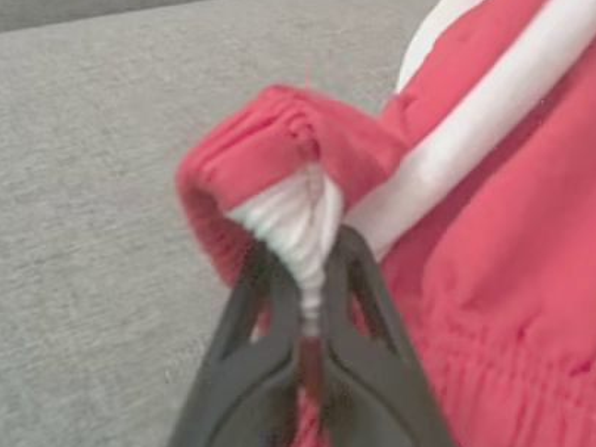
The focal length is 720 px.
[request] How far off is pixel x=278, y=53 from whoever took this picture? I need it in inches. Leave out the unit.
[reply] 9.2
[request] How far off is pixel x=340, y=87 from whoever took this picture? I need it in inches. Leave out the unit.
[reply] 8.6
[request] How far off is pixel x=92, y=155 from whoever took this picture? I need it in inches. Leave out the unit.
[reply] 7.4
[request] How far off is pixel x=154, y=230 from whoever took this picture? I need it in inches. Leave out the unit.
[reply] 6.7
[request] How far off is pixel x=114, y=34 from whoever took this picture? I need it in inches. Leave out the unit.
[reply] 9.4
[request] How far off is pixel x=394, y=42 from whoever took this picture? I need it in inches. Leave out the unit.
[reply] 9.7
